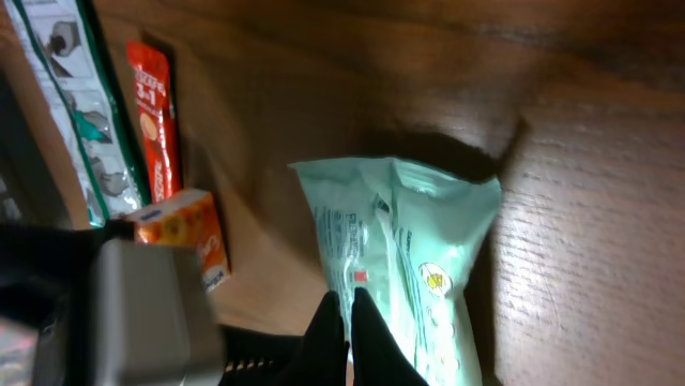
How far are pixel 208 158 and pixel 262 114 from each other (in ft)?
0.212

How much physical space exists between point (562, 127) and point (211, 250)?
210mm

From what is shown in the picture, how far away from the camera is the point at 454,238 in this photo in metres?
0.119

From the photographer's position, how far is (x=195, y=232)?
8.66 inches

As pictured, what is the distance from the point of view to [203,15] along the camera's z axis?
168 millimetres

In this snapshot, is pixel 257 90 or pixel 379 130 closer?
pixel 379 130

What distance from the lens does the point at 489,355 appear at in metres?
0.153

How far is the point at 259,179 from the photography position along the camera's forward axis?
0.196 metres

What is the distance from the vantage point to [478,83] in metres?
0.110

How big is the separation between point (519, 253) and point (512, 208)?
18mm

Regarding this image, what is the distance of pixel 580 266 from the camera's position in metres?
0.115

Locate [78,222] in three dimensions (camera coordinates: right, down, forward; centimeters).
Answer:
(-34.6, 4.1, 45.6)

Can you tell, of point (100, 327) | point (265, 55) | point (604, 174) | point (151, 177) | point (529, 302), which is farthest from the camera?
point (151, 177)

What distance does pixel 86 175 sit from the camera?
318 millimetres

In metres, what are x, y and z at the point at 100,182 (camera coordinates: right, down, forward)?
(-0.203, -0.007, 0.293)

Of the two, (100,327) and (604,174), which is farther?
(604,174)

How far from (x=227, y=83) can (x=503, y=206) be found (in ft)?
0.467
